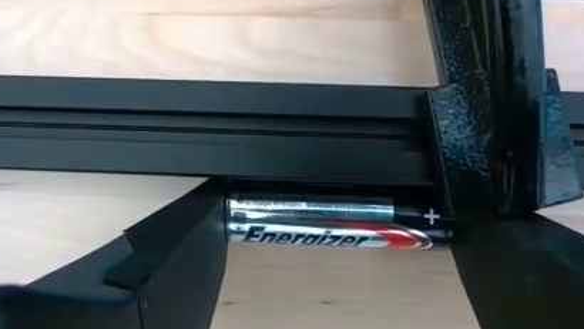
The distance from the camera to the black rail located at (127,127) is 8.2 centimetres.
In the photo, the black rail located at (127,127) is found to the left of the gripper.
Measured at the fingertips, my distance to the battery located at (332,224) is 2.5 centimetres.
